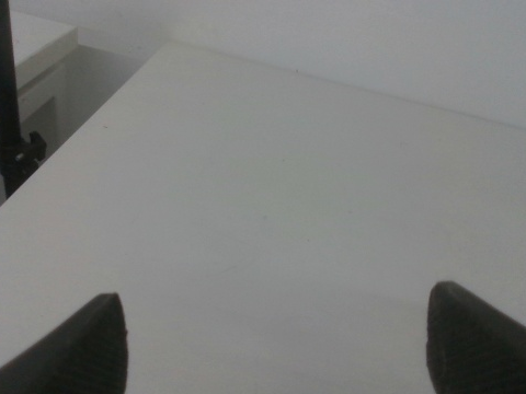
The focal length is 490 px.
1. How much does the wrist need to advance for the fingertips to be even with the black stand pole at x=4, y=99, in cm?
approximately 27.9 cm
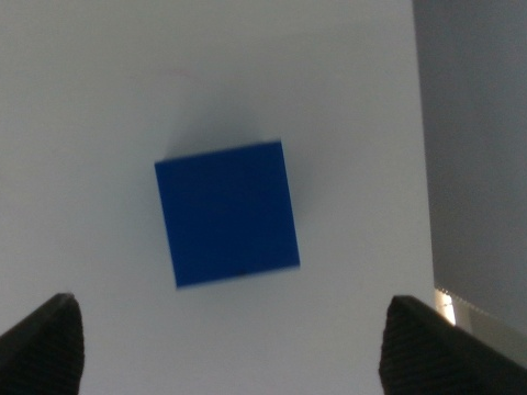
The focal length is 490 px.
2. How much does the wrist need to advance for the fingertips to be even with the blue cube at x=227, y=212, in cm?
approximately 7.5 cm
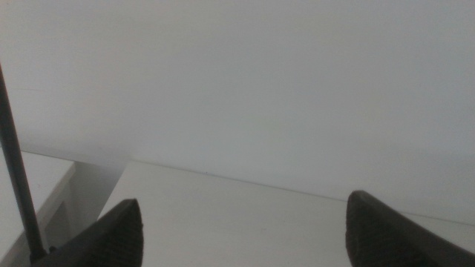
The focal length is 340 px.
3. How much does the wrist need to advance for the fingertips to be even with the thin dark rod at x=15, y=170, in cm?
approximately 24.0 cm
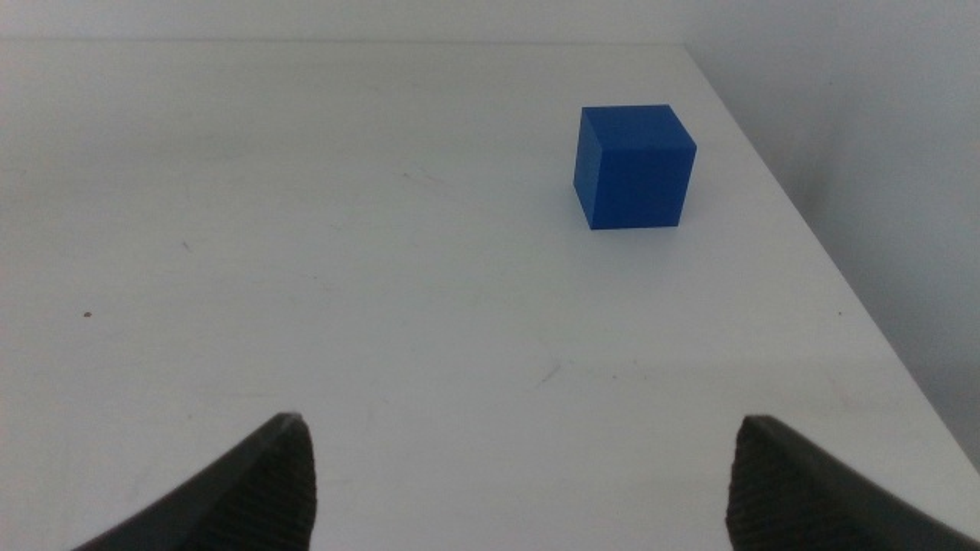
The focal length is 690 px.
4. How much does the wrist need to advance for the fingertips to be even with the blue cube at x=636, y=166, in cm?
approximately 25.8 cm
